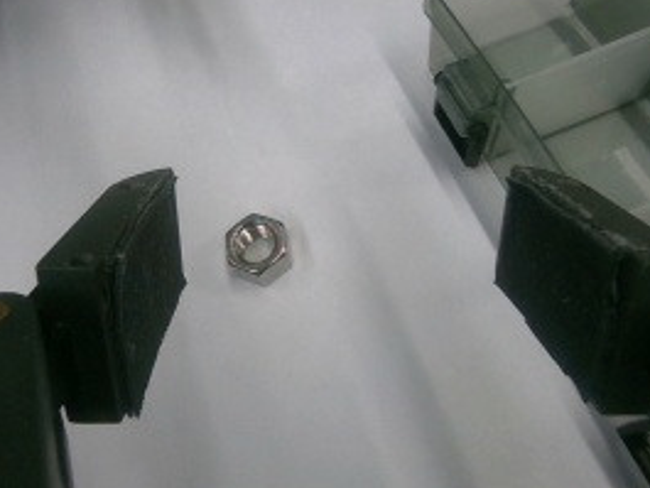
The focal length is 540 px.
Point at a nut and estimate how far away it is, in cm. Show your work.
Pixel: (256, 239)
Edges: (258, 214), (258, 283)
Span in the image = 283 - 214 = 69 px
Actual span ~ 2.3 cm
Distance from the camera = focal length * actual span / span in the image = 540 * 2.3 / 69 = 18.0 cm
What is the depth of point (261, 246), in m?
0.190
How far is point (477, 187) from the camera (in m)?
0.189
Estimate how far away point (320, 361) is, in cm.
17.1
